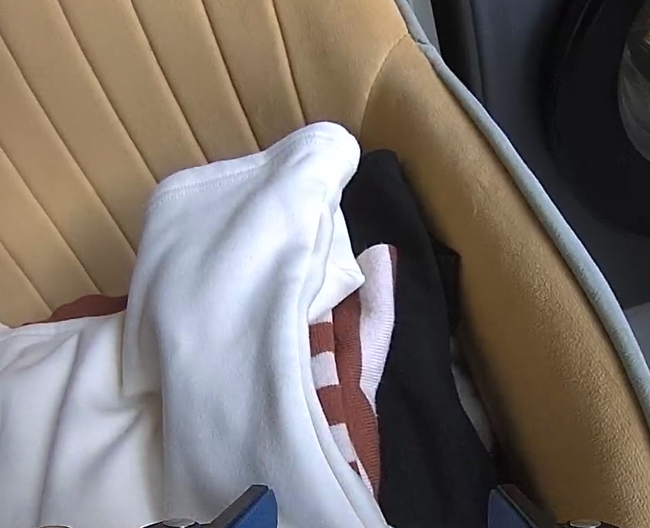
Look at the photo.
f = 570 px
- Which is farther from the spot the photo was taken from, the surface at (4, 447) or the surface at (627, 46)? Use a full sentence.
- In this photo, of the surface at (4, 447) and the surface at (627, 46), the more distant one is the surface at (627, 46).
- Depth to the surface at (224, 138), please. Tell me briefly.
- The camera depth at the surface at (224, 138) is 0.424 metres.
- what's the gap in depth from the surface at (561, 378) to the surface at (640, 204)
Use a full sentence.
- The range offset of the surface at (640, 204) beyond the surface at (561, 378) is 0.401 metres.
